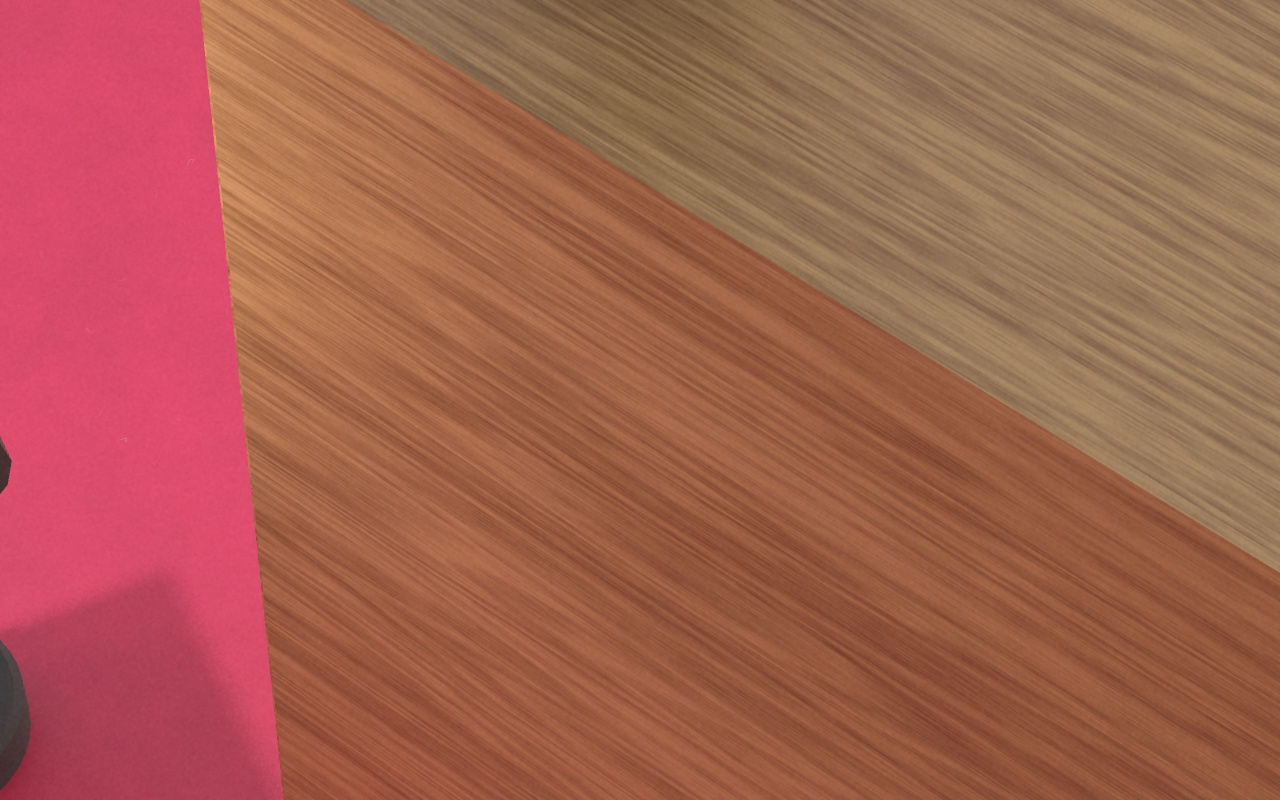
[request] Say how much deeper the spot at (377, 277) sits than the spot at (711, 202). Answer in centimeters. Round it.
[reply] 14 cm
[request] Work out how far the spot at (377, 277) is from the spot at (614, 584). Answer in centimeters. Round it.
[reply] 13 cm
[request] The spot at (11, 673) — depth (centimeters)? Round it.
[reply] 147 cm
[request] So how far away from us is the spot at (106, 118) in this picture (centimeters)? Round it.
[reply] 169 cm
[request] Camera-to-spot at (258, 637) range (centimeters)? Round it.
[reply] 153 cm
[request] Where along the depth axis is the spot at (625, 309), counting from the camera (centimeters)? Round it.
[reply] 96 cm
